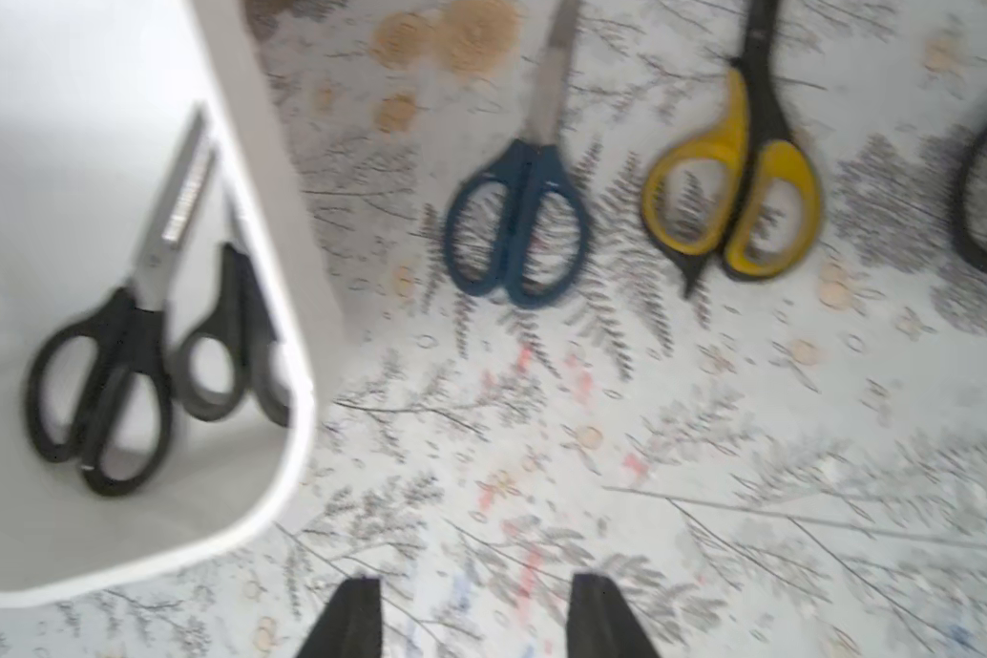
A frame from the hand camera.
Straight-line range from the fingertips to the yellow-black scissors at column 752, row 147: 21.5 cm.
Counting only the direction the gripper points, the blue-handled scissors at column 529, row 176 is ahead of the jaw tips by 21.1 cm.
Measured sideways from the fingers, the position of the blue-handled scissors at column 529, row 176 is 2.3 cm to the right.
